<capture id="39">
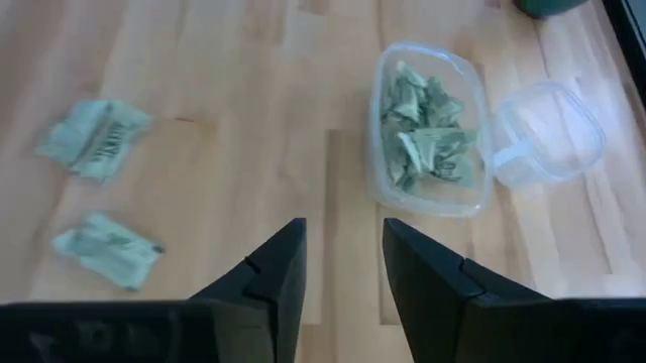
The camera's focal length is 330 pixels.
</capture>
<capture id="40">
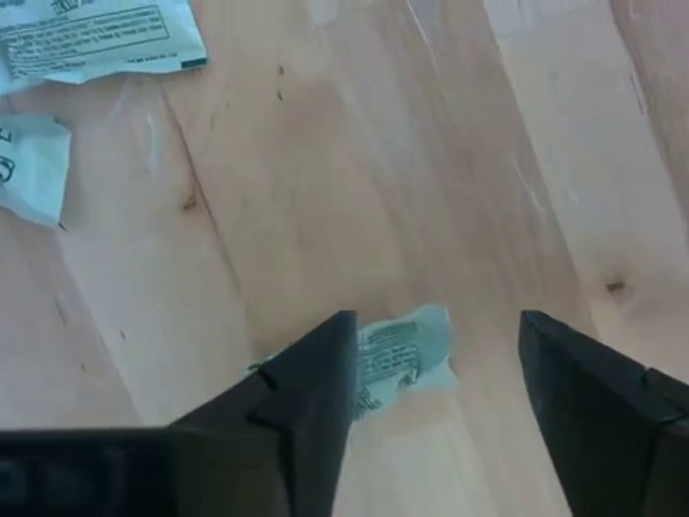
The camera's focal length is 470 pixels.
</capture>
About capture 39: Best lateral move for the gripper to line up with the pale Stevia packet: left.
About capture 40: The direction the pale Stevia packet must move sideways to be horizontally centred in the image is right.
